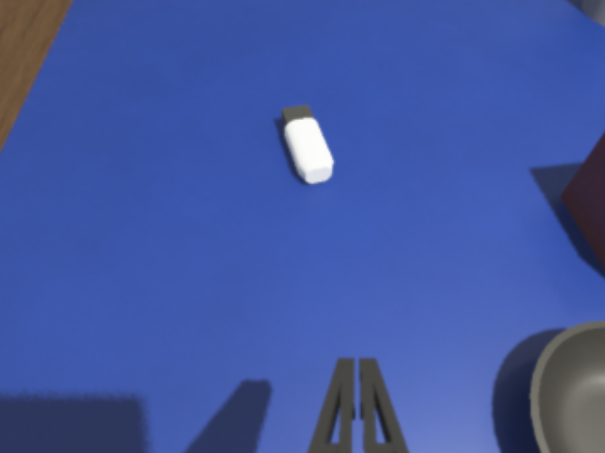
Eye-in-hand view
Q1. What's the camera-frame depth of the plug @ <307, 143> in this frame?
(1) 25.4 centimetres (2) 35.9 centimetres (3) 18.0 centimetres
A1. 1

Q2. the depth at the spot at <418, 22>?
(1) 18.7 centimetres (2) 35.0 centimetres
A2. 2

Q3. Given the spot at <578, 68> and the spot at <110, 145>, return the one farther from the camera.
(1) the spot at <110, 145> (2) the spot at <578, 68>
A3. 2

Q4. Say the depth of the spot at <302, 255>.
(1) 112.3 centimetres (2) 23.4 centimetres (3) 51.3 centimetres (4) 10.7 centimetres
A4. 2

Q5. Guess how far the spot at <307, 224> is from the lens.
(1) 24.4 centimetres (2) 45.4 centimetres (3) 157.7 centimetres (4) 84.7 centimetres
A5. 1

